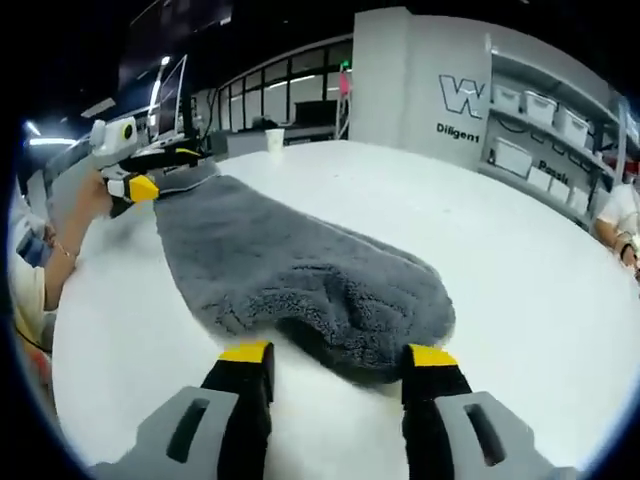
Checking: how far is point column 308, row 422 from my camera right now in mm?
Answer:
84
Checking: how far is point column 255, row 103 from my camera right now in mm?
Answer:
4035
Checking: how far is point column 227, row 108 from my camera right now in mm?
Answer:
4670
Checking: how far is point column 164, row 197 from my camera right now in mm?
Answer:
322
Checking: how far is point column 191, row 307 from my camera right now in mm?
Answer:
139
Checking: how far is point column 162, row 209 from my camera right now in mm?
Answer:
284
